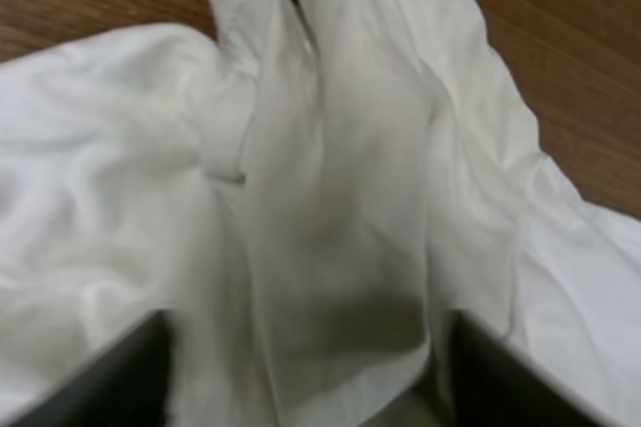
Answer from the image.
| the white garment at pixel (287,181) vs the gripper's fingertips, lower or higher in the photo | higher |
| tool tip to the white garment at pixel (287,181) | 3.0cm |
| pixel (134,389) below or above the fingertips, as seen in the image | below |
